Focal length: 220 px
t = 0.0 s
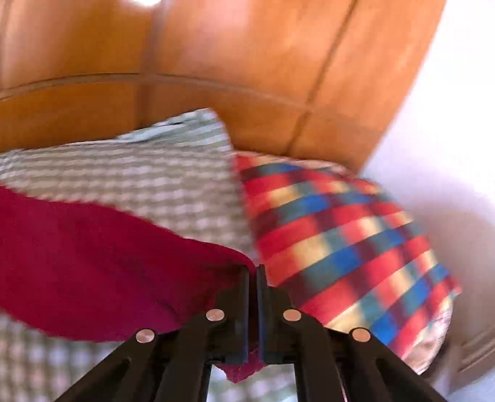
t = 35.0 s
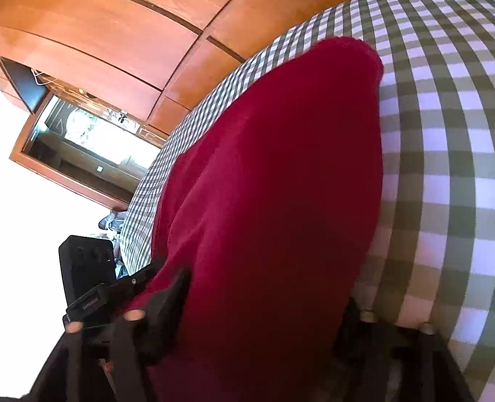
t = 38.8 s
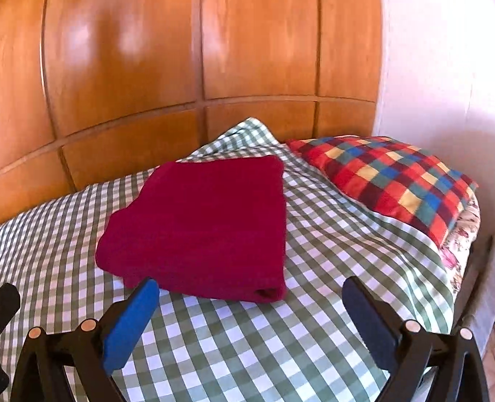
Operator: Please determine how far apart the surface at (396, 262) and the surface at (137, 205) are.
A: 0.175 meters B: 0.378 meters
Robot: B
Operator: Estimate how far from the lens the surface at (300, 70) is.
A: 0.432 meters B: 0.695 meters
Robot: B
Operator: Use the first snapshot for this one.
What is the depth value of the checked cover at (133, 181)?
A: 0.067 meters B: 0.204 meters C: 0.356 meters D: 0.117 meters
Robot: C
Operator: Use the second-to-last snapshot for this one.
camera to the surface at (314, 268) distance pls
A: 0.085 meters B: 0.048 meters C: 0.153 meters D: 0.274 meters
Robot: A
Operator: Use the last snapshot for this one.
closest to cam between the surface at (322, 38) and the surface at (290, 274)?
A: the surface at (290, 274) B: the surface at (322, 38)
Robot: A
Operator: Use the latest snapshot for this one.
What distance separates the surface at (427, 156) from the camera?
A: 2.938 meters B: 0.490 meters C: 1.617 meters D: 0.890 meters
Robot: B
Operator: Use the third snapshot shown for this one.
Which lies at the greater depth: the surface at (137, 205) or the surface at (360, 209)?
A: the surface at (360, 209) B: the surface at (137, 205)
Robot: A
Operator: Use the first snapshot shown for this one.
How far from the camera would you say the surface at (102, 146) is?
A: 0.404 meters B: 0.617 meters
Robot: A
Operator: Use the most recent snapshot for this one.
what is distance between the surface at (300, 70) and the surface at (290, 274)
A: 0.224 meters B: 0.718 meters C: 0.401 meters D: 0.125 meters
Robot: B
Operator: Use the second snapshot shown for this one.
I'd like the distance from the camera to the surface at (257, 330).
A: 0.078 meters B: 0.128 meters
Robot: A
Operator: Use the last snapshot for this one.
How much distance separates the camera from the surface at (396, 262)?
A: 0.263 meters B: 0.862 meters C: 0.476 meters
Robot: A
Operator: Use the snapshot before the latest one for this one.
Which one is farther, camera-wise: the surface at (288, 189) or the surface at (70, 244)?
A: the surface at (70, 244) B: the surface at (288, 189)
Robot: A
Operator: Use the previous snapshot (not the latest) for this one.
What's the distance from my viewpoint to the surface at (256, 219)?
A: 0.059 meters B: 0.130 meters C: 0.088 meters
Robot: C
